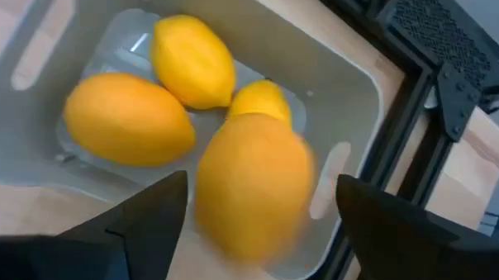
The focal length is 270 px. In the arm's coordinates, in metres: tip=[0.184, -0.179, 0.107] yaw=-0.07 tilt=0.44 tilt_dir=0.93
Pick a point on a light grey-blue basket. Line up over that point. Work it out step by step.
Light grey-blue basket: pixel (362, 77)
Spot straight below the gripper: (218, 159)
Gap right in the image ≈ 0.084 m
Gap up in the image ≈ 0.058 m
Image right, in the arm's axes = (cos(yaw), sin(yaw)) = (cos(-0.07), sin(-0.07)) = (0.998, -0.070)
Image up, in the arm's axes = (-sin(yaw), cos(yaw)) = (0.070, 0.998)
Move = gap right × image right + gap up × image up = 0.084 × (0.998, -0.070) + 0.058 × (0.070, 0.998) = (0.088, 0.052) m
Goal = tip + move = (0.184, -0.179) + (0.088, 0.052) = (0.272, -0.127) m
Length of the move = √(0.088² + 0.052²) = 0.102 m
Lined up before the move (within 0.02 m)? 0.102 ≥ 0.02, so no
